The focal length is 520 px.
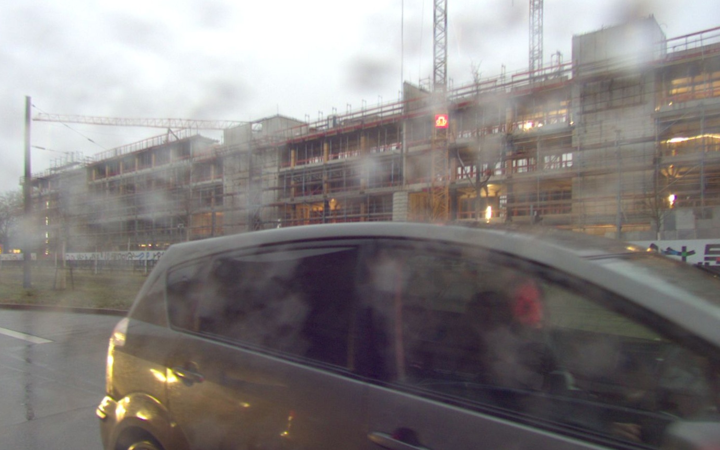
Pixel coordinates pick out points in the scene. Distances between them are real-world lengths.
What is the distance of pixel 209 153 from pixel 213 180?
4.05 metres

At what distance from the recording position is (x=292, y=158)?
64.1m

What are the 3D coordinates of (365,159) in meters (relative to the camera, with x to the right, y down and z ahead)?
(0.50, -6.92, 57.23)

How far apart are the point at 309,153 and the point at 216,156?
1314cm

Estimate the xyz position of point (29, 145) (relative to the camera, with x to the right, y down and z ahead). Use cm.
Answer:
(-1726, -408, 2608)

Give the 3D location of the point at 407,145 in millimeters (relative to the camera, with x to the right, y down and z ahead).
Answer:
(4709, -7913, 54219)

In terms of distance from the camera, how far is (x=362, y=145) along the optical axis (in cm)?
5760

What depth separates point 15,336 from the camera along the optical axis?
29.3 ft

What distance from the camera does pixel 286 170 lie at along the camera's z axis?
6456cm

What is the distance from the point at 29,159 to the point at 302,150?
42.0 m

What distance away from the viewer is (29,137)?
26128 millimetres

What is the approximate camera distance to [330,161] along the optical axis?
60415 mm

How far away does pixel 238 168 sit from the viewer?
70.4m

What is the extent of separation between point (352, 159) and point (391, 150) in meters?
4.30

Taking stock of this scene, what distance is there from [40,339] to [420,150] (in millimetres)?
46617

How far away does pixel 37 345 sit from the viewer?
814 cm

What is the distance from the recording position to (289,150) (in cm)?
6635
